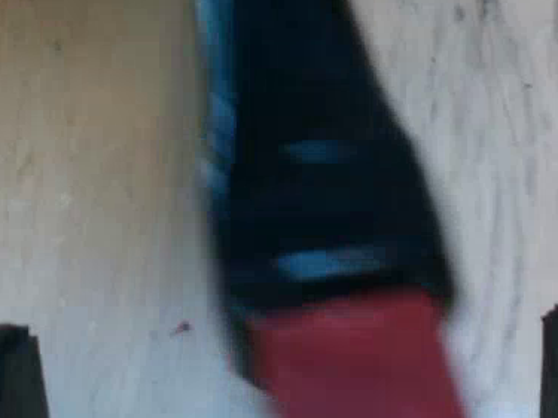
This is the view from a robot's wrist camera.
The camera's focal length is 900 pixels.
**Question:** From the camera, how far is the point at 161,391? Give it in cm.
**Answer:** About 23.1 centimeters

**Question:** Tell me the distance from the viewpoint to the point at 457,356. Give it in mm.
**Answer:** About 228 millimeters

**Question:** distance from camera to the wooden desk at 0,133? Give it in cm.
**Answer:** About 27.0 centimeters

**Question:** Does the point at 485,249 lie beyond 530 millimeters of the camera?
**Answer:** Nope

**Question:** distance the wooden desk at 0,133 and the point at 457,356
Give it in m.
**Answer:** About 0.148 meters

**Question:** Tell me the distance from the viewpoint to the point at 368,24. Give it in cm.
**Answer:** About 27.3 centimeters

